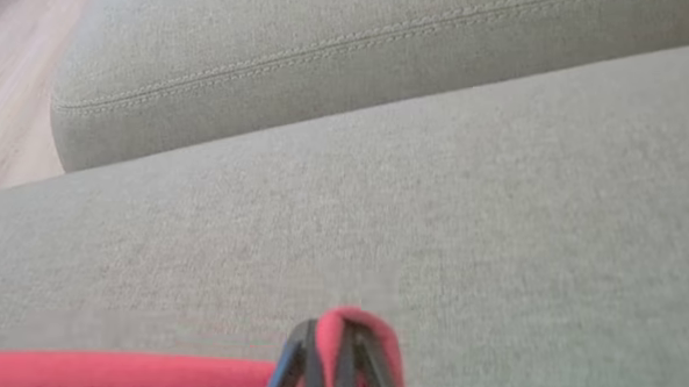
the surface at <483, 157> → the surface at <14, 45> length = 161.5 centimetres
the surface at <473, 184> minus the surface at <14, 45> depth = -129.2 centimetres
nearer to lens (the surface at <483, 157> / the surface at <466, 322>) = the surface at <466, 322>
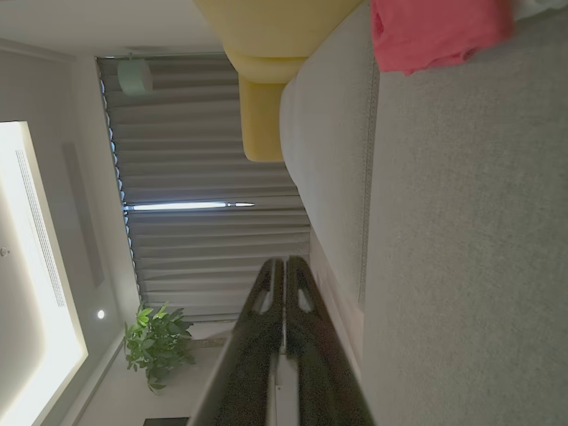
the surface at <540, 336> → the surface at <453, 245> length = 7.3 centimetres
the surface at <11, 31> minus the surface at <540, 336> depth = 203.0 centimetres
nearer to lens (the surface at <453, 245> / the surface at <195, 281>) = the surface at <453, 245>
